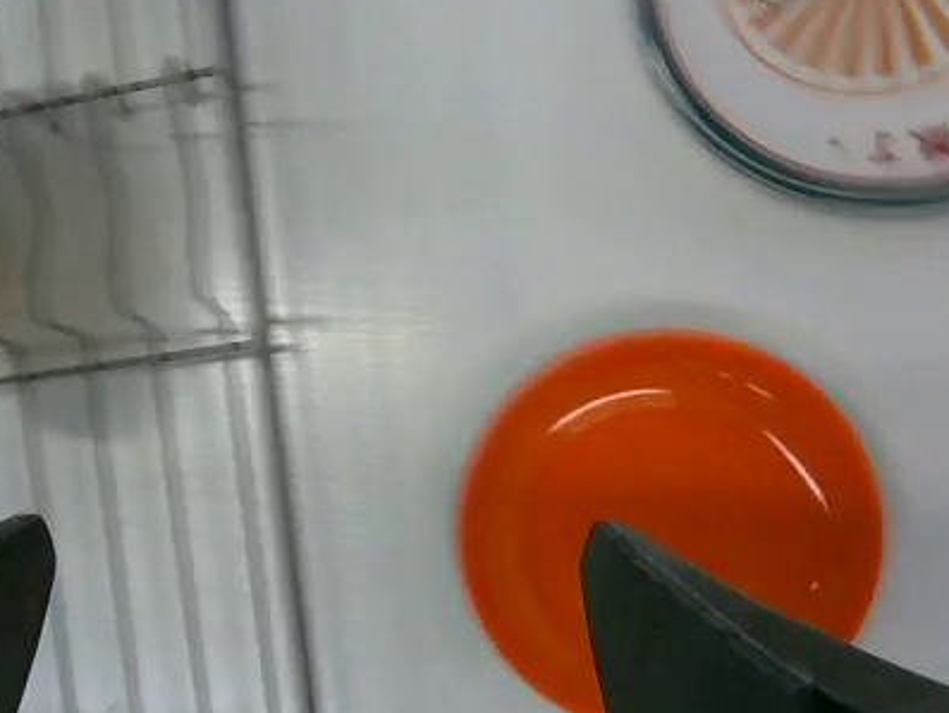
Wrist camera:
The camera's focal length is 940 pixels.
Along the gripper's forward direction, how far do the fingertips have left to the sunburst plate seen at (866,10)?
Approx. 239 mm.
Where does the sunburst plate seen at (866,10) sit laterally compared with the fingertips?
185 mm right.
